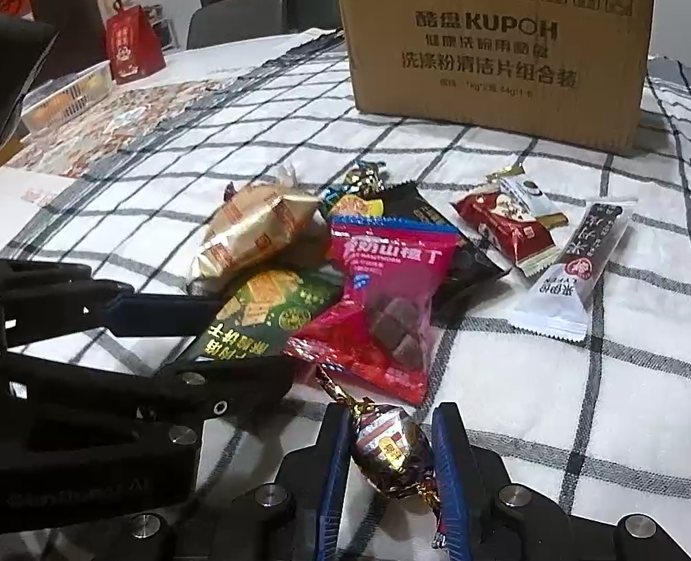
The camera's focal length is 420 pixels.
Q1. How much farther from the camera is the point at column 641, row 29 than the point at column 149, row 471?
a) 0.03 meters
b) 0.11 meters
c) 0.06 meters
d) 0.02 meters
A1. b

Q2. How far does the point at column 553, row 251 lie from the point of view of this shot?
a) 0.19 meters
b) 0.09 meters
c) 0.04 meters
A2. a

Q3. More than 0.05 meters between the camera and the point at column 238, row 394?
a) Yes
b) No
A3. a

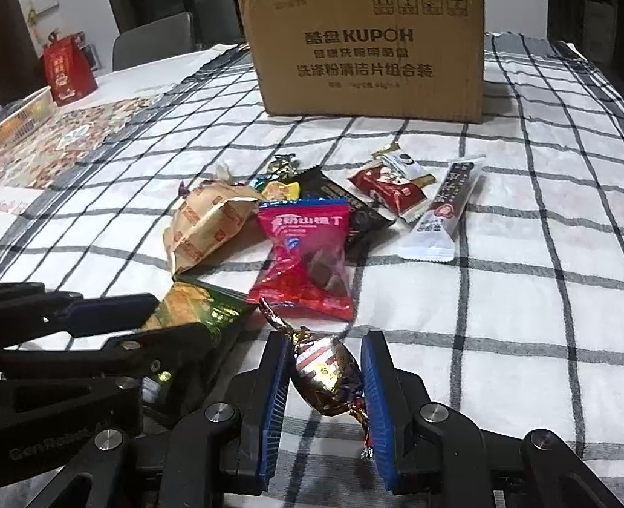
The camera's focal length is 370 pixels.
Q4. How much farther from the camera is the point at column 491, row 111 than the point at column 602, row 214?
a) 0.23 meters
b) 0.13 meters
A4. b

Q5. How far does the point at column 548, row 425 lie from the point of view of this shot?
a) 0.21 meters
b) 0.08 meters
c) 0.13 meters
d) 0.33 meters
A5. c

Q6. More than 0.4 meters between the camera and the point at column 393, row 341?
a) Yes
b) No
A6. b

